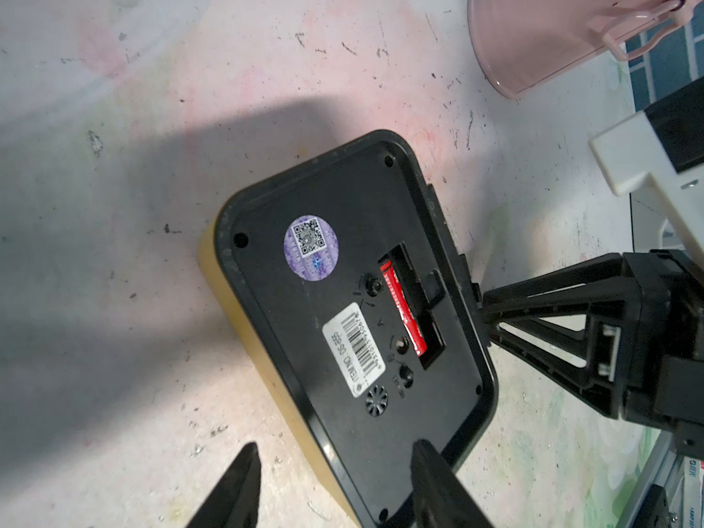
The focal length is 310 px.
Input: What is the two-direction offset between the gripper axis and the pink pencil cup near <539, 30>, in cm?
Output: Right: 13.2 cm / up: 12.3 cm.
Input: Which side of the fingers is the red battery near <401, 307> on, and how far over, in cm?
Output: Right: 2.8 cm.
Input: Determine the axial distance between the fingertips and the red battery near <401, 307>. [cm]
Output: ~5.4 cm.
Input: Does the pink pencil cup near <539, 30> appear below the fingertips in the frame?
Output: No.
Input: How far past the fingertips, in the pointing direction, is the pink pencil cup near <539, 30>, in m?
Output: ~0.185 m.
